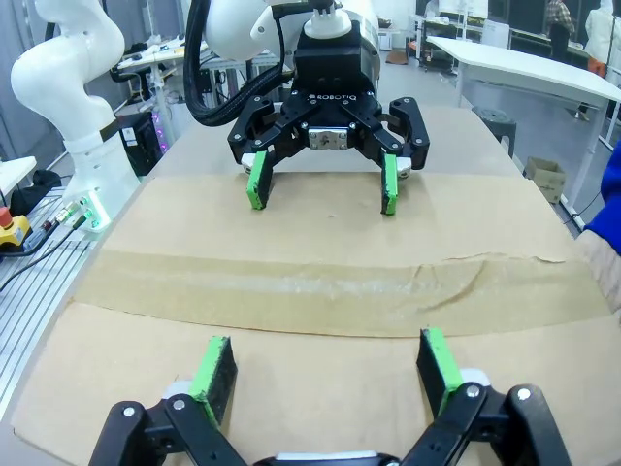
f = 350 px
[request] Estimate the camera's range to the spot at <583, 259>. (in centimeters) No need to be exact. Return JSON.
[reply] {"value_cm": 20}
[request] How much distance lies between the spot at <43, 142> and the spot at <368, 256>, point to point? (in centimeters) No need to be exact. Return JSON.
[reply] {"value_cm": 394}
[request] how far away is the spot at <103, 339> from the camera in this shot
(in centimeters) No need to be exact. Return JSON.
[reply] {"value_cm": 15}
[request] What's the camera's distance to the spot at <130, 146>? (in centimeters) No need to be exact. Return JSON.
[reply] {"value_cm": 176}
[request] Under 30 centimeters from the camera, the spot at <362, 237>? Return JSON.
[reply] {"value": true}
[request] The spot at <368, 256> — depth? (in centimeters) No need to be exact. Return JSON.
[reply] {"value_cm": 21}
